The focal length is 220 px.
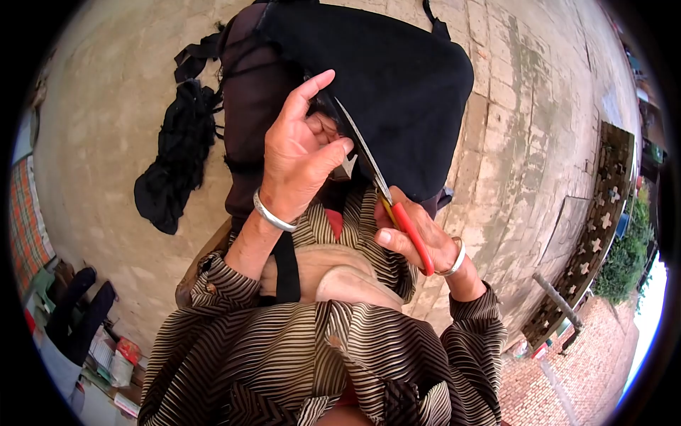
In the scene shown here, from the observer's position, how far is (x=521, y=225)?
0.988 m

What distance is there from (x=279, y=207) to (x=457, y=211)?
88.9cm

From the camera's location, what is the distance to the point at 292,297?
0.258 metres

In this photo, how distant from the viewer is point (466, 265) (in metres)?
0.233

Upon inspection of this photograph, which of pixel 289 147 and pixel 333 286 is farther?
pixel 333 286

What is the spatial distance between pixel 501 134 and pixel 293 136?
3.214 ft

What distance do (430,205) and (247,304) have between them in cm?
30.5

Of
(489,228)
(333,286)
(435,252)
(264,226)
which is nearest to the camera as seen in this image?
(264,226)

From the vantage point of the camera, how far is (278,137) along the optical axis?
0.566ft

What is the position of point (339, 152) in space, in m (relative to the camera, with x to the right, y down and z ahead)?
(-0.003, -0.057, 0.196)

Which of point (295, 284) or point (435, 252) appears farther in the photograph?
point (295, 284)

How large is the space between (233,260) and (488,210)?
3.594 feet

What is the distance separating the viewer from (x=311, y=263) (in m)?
0.277

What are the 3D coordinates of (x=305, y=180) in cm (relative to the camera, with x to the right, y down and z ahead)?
(-3.1, -2.9, 18.3)

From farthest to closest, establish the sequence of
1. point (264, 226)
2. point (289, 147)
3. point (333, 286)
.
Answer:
point (333, 286), point (264, 226), point (289, 147)

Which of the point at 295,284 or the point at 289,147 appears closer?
the point at 289,147

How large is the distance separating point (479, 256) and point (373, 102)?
1190 mm

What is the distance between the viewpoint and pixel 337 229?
0.294 m

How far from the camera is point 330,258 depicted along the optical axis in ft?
0.909

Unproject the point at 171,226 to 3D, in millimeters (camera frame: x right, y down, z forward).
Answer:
(-680, 47, 677)

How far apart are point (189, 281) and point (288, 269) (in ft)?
0.484

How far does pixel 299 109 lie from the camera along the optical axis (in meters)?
0.175

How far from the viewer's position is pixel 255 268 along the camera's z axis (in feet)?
0.791
